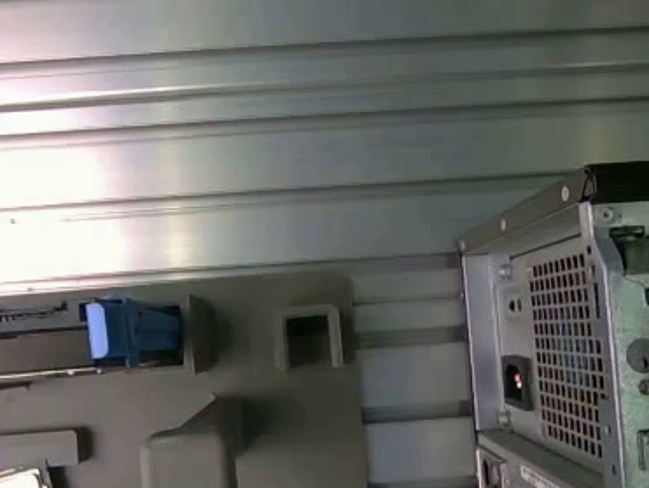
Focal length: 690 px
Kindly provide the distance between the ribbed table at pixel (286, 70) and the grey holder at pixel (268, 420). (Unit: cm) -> 18.7 cm
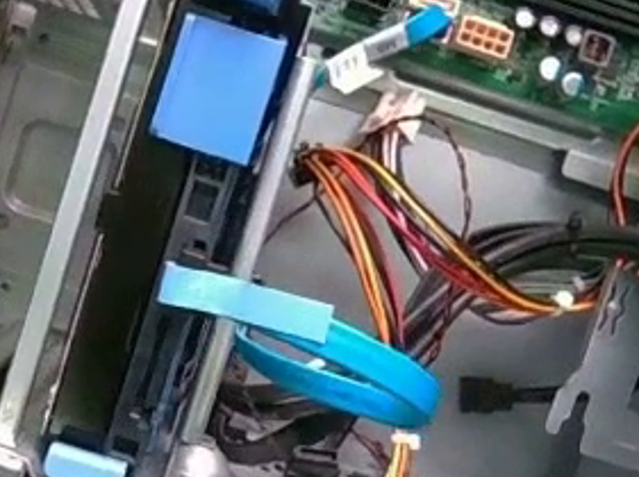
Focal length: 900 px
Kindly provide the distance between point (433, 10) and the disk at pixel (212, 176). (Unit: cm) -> 12.2 cm
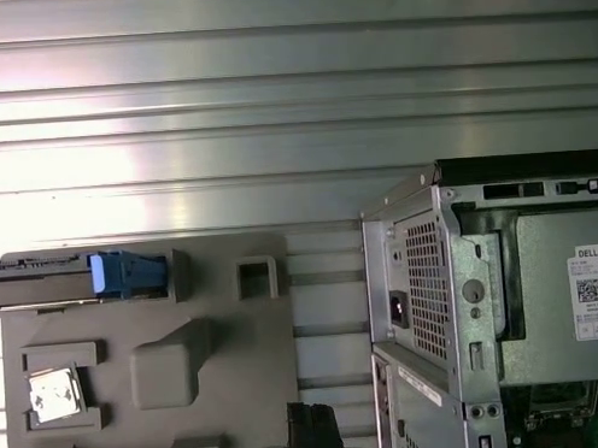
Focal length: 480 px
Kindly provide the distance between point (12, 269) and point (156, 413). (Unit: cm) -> 18.5 cm
